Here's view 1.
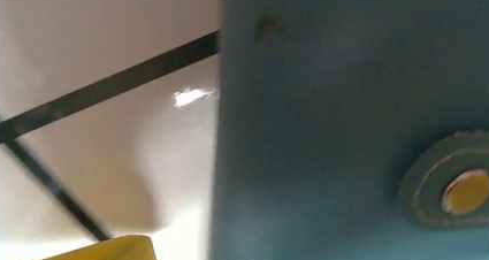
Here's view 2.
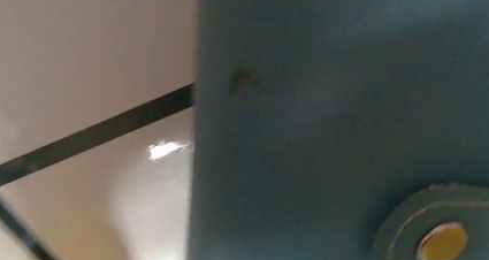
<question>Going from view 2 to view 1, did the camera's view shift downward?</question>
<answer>Yes.</answer>
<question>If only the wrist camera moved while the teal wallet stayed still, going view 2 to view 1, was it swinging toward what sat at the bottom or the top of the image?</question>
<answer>The bottom.</answer>
